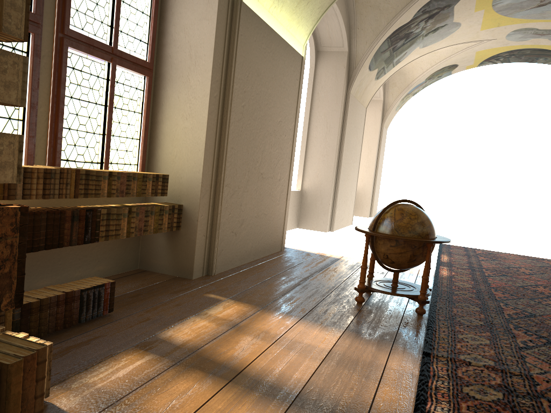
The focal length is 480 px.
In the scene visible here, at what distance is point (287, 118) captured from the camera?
927 centimetres

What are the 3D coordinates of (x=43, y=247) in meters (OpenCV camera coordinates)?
(-2.16, 0.29, 4.43)

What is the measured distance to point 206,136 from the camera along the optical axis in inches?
257

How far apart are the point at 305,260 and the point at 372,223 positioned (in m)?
2.86

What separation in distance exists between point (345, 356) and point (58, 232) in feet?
9.76

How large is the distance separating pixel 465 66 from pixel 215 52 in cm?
1769

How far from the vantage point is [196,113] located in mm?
6544

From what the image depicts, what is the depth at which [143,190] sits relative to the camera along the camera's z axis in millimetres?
5776

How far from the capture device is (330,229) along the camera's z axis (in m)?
14.5

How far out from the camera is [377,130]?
2114cm

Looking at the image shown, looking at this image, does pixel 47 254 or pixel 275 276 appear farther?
pixel 275 276

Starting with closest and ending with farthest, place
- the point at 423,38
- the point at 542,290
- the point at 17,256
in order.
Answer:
the point at 17,256, the point at 542,290, the point at 423,38

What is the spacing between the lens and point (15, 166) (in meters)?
2.58

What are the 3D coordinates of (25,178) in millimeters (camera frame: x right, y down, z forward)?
(-2165, -327, 4123)

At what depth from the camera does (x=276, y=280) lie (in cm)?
716

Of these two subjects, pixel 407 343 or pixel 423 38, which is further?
pixel 423 38

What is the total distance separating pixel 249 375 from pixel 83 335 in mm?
1570

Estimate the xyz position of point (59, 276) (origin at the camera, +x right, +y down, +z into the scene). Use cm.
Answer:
(-251, 70, 555)

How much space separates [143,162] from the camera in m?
6.66

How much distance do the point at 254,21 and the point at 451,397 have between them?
5886 millimetres

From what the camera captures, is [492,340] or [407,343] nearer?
[407,343]

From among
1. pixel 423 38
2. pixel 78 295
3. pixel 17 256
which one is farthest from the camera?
pixel 423 38

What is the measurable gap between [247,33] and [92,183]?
3530mm
